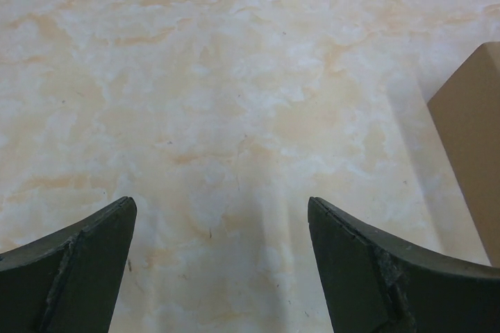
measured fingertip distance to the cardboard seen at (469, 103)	171 mm
